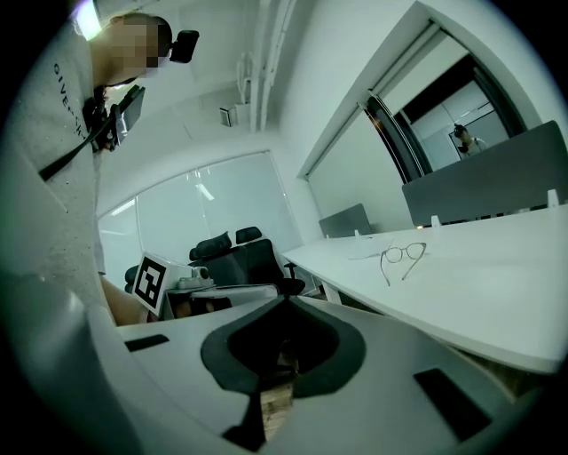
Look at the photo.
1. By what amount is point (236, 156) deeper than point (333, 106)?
~3.5 ft
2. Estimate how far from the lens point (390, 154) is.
~2.5 ft
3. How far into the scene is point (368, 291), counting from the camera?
~1.0 ft
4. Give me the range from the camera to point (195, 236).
~5.5 ft
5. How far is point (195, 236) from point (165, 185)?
~3.4 ft
